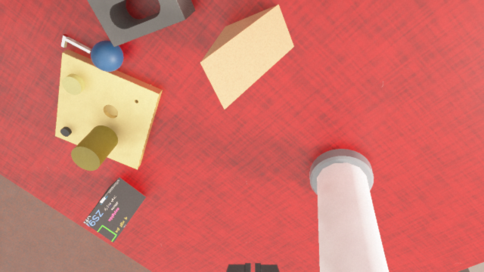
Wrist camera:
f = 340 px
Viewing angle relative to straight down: 35°
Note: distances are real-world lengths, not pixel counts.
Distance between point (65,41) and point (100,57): 8 centimeters
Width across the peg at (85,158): 4 centimeters
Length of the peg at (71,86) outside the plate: 1 centimeter
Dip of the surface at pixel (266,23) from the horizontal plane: 60°
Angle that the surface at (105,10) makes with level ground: 1°
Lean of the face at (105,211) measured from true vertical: 25°
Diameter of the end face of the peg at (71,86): 3 centimeters
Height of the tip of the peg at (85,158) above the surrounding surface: 6 centimeters
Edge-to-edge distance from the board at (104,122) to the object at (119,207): 5 centimeters
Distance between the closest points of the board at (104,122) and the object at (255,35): 12 centimeters
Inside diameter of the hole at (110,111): 2 centimeters
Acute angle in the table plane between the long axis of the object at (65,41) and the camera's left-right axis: 27°
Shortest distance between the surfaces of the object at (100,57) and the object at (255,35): 14 centimeters
